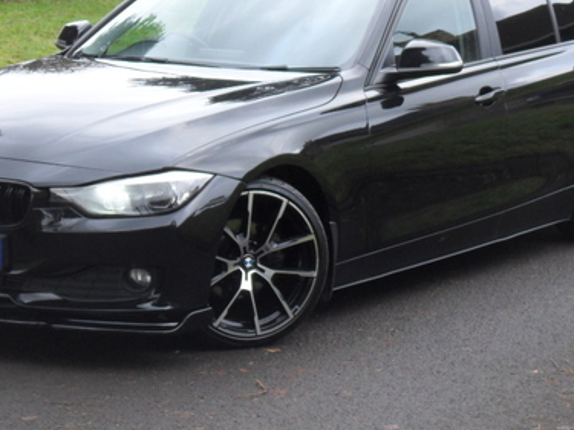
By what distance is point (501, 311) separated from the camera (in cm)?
710

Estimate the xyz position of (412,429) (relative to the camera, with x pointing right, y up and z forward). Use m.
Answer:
(0.46, -0.78, 5.34)

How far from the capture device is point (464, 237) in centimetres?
736

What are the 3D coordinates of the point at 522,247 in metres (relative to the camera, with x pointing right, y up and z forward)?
(1.38, -0.19, 8.59)

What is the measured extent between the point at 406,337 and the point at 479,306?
2.37ft

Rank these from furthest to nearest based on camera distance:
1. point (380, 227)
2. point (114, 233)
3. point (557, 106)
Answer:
point (557, 106) > point (380, 227) > point (114, 233)

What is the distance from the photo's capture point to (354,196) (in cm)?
651

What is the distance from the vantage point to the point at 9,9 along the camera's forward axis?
20.1 metres

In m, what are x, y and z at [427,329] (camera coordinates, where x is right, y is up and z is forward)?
(0.64, -0.52, 6.72)

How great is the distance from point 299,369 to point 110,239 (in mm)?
993

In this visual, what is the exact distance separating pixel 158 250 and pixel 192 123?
588mm

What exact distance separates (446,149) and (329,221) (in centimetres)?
91

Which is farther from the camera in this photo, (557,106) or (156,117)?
(557,106)

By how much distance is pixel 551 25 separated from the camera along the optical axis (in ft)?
27.0

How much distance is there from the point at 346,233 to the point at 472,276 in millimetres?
1511

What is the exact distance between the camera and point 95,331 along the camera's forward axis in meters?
5.74

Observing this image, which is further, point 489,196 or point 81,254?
point 489,196

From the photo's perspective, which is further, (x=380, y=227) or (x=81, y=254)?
(x=380, y=227)

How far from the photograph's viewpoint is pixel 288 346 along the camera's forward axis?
6.34 m

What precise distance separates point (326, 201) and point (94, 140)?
114 cm

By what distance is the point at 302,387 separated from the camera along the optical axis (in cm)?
577

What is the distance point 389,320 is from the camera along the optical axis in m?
6.86

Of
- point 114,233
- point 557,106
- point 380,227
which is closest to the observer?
point 114,233
